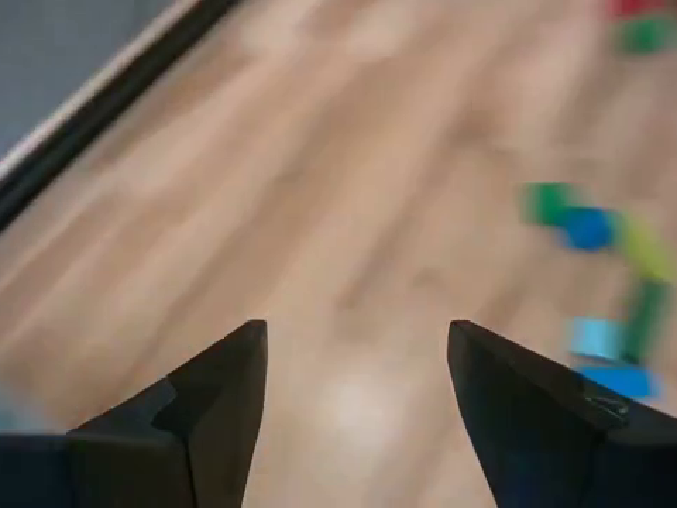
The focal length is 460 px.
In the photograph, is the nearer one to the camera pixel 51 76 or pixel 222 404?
pixel 222 404

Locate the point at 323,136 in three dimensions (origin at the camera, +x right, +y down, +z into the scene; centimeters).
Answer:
(-1.3, -10.2, 39.6)

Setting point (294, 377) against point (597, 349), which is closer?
point (294, 377)

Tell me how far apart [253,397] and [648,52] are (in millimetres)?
603

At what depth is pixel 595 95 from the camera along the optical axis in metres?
0.477

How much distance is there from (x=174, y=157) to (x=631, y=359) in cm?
40.9

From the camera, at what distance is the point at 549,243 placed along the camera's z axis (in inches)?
16.26

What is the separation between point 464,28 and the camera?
0.466 meters

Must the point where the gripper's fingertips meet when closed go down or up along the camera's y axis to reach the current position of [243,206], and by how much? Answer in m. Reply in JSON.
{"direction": "up", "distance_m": 0.058}

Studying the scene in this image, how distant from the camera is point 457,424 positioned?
1.142 ft

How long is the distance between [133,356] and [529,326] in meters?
0.311

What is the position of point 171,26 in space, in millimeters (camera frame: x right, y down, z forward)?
(-143, -194, 382)

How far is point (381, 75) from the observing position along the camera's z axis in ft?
1.402

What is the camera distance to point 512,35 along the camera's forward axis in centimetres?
47.7

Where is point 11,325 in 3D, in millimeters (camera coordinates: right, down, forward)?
(-225, 49, 301)

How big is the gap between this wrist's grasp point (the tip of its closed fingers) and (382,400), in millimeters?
249

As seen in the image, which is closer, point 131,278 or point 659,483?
point 659,483

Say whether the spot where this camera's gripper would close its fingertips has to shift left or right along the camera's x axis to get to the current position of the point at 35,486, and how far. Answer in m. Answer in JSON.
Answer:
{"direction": "left", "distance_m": 0.029}

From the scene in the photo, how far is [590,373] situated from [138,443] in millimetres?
401

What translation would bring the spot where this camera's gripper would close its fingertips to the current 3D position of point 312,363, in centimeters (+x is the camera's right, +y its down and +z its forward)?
(-2.5, 6.1, 22.8)

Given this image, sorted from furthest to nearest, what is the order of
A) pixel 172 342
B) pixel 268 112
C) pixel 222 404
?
1. pixel 268 112
2. pixel 172 342
3. pixel 222 404

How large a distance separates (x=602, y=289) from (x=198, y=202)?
13.98 inches

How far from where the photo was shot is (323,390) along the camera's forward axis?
33.4cm

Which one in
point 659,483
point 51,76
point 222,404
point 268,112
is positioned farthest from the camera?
point 51,76

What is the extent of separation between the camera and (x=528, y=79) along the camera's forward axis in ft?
1.521

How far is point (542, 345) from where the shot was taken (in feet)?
1.254

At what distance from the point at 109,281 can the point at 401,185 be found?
0.245m
